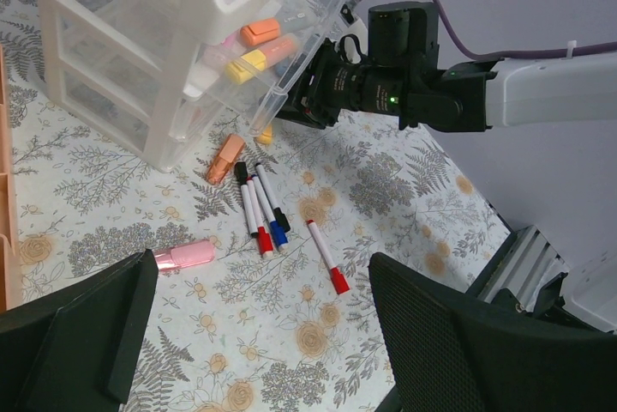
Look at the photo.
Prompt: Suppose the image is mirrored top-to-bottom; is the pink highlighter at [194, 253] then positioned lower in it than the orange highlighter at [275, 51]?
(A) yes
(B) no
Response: B

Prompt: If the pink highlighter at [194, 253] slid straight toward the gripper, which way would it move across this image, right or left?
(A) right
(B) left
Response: A

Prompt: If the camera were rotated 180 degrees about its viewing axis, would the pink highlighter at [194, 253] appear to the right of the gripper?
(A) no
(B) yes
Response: B

